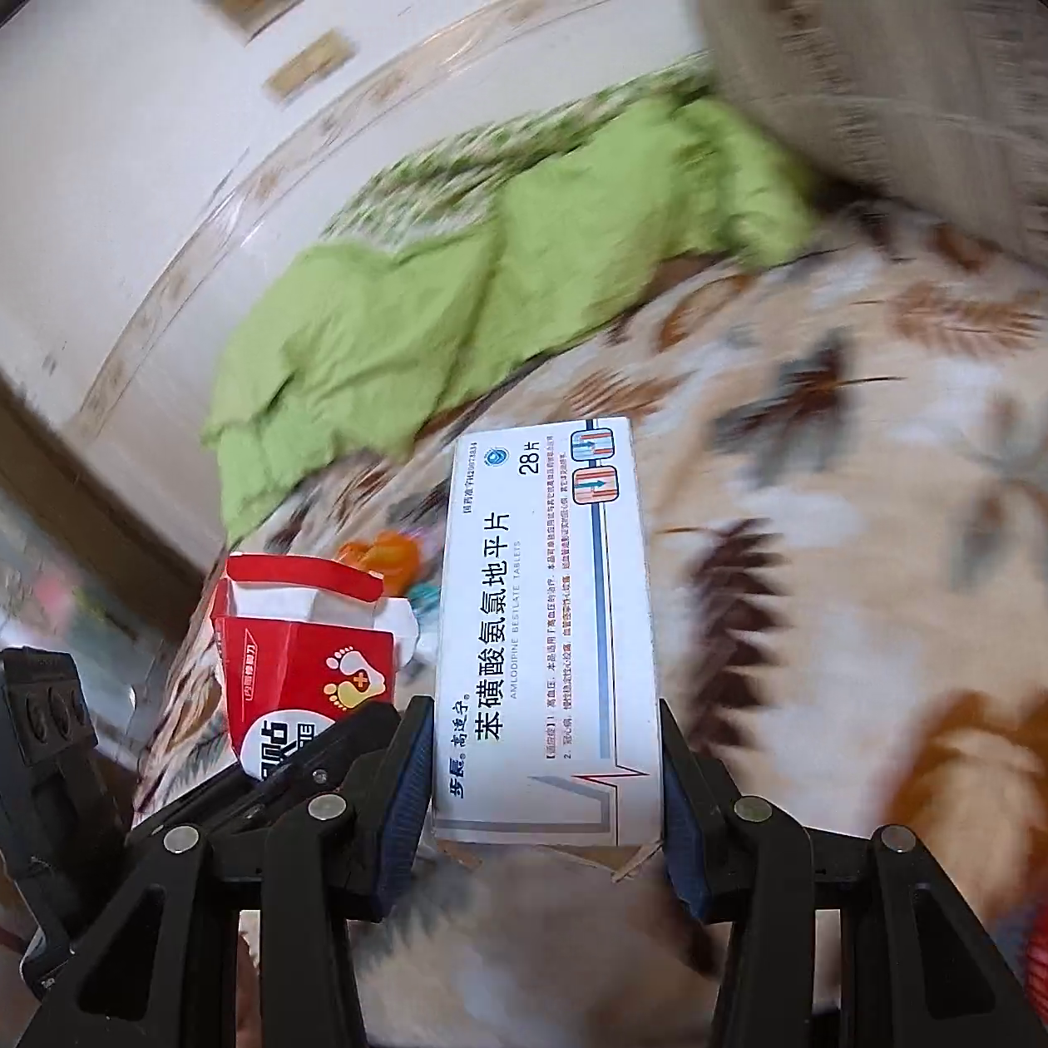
the box @ x=546, y=726 width (real): 5 centimeters
the box @ x=546, y=726 depth estimate: 10 centimeters
